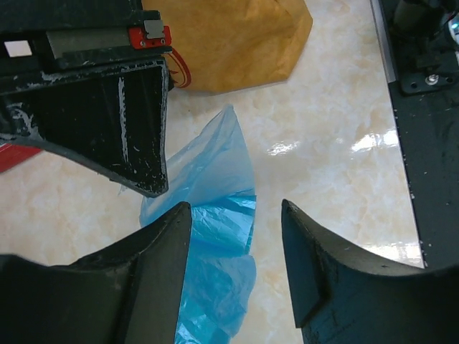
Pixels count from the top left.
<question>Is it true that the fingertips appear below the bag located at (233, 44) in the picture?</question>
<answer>Yes.</answer>
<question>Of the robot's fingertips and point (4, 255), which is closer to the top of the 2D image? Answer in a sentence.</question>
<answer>The robot's fingertips are nearer the top of the 2D image than point (4, 255).</answer>
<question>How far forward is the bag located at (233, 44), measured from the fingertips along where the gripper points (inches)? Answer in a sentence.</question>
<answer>The approach depth from the fingertips to the bag located at (233, 44) is about 9.5 inches.</answer>
